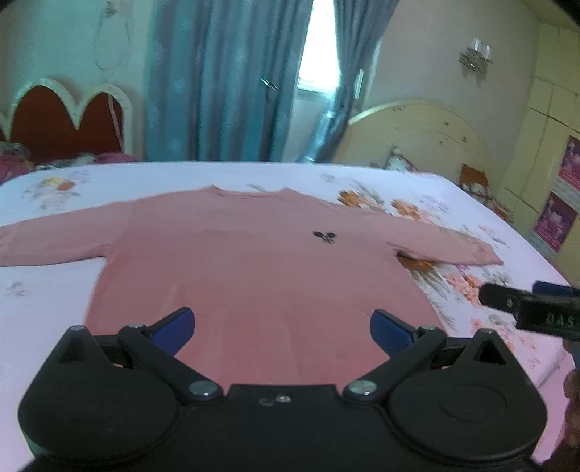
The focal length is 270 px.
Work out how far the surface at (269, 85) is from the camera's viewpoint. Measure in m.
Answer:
1.23 meters
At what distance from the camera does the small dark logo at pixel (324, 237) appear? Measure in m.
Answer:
0.48 meters
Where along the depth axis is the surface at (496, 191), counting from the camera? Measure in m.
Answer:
1.97 meters
